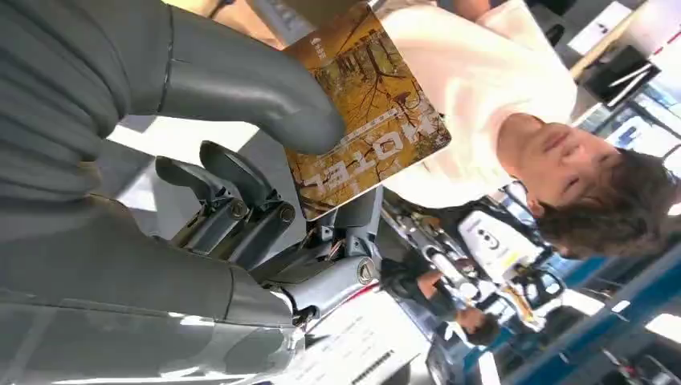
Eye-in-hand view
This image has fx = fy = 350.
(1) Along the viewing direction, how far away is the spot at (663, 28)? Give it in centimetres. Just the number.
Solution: 254
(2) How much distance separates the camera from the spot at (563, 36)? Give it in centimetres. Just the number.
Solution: 270
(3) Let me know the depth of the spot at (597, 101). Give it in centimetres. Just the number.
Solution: 293
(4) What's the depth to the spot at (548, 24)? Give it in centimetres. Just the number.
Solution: 277
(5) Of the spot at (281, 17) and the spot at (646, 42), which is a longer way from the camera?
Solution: spot at (646, 42)
